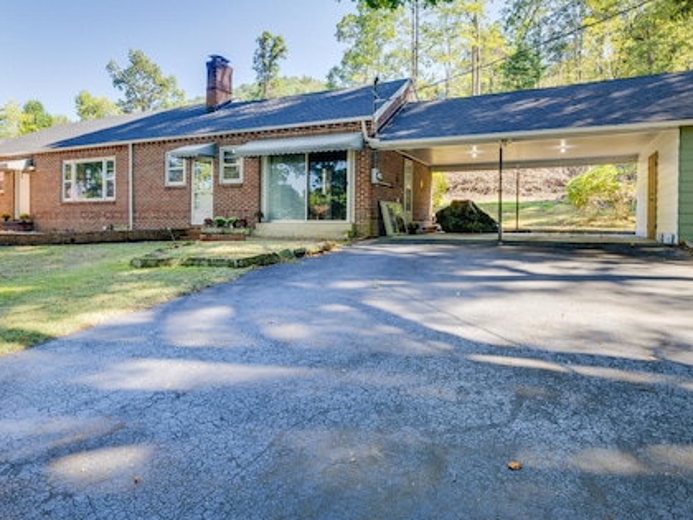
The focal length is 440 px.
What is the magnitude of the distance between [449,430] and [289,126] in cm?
1204

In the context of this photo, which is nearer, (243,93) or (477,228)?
(477,228)

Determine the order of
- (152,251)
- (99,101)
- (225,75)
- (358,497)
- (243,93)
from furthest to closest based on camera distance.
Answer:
(243,93) → (99,101) → (225,75) → (152,251) → (358,497)

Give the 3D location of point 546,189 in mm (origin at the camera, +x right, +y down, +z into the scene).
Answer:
(12599, -4734, 30776)

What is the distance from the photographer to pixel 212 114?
16.1 meters

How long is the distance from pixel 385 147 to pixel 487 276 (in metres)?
6.64

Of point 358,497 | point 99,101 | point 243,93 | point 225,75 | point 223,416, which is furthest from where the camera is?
point 243,93

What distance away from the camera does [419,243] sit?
12.0m

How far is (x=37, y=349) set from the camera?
10.7ft

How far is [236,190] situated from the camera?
45.3 ft

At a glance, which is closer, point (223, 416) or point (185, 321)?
point (223, 416)

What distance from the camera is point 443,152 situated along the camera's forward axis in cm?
1598

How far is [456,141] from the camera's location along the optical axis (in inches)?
480

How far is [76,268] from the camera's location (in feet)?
23.8

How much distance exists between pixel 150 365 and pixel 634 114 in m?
12.2

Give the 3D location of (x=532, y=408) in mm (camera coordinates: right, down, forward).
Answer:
(966, 788, 2638)

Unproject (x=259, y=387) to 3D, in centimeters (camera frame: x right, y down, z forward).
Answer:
(-56, 79, 279)

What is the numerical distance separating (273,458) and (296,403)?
21.5 inches

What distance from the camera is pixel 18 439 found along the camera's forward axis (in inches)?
80.8

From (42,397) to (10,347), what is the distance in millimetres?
1158

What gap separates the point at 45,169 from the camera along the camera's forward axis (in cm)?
1689

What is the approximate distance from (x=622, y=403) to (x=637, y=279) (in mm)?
4584

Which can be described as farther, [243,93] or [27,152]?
[243,93]
